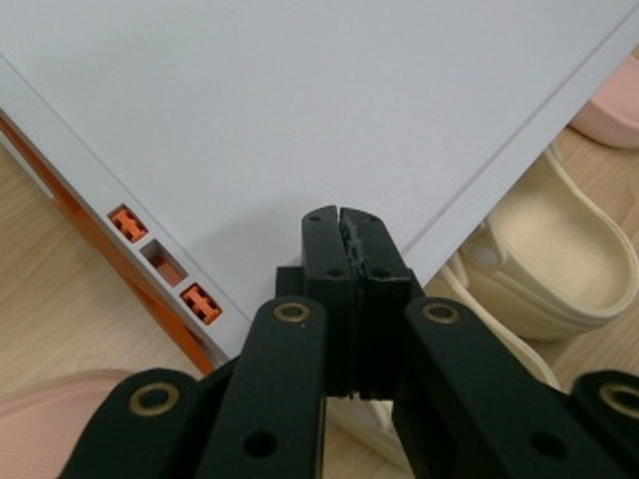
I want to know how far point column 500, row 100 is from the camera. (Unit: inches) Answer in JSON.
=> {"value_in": 5.7}
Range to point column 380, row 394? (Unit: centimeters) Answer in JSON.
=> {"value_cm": 8.6}
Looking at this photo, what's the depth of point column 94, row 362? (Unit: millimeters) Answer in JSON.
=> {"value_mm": 242}
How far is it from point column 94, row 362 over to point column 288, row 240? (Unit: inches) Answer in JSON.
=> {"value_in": 8.0}
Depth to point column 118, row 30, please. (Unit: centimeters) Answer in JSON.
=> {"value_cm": 12.3}
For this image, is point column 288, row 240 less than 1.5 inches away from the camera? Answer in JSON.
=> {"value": false}
